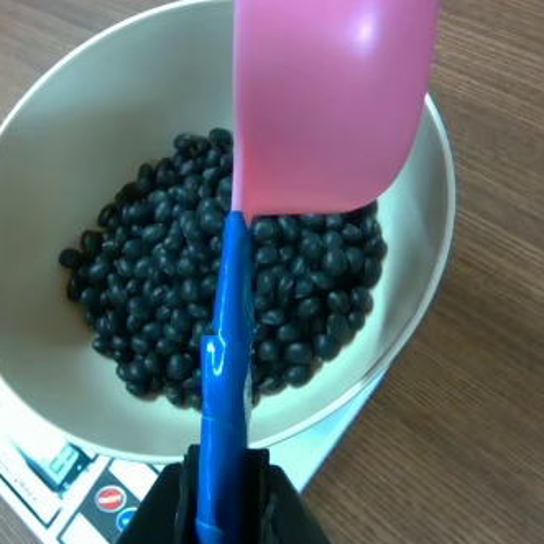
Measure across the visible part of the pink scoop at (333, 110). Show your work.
Actual size ≈ 3.8 cm
Edge pixels: (235, 110), (421, 110)
Apparent size = 421 - 235 = 186 px
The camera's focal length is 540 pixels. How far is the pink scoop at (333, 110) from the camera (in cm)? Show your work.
Depth = focal length * actual size / apparent size = 540 * 3.8 / 186 = 11.0 cm
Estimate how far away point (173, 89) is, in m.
0.232
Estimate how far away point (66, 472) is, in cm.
24.5
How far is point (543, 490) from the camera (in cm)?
21.0
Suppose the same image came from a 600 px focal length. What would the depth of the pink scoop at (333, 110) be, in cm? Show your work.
Depth = focal length * actual size / apparent size = 600 * 3.8 / 186 = 12.3 cm
